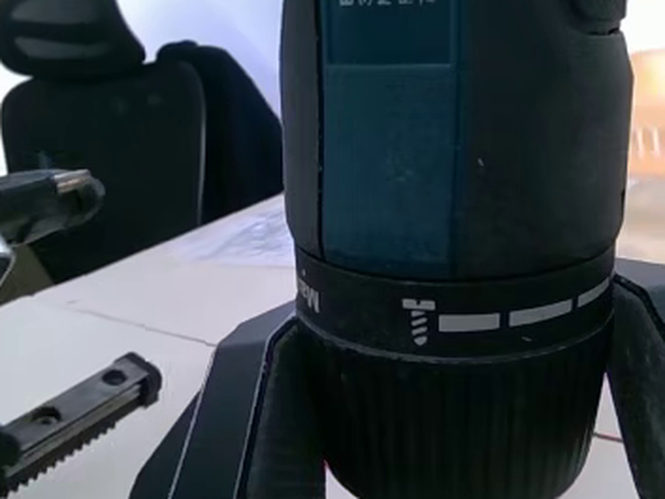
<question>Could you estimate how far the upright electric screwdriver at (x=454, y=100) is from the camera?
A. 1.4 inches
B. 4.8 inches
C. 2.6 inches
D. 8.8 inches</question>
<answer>C</answer>
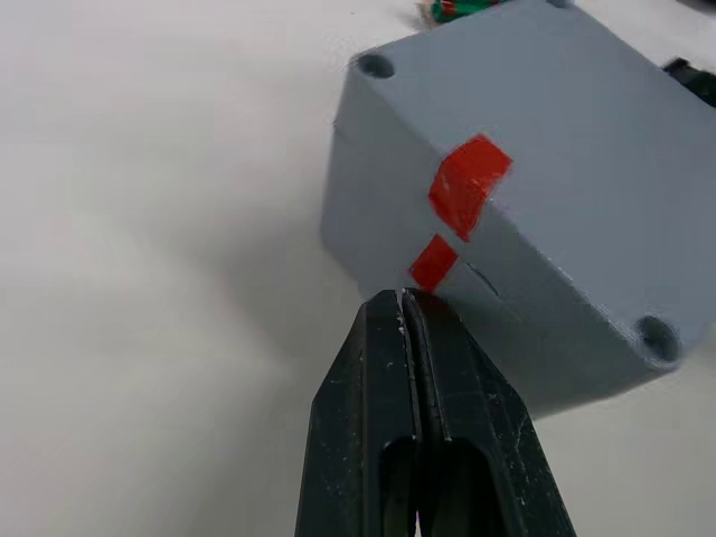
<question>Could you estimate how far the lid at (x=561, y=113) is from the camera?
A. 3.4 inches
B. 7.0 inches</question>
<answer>A</answer>
